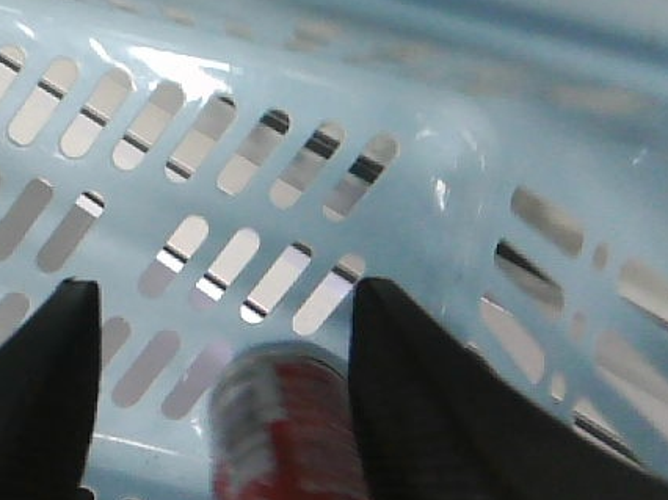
Question: Going 3in along the direction the fingers point: short of the basket seen at (25, 61) still? Reply YES or NO.
Answer: YES

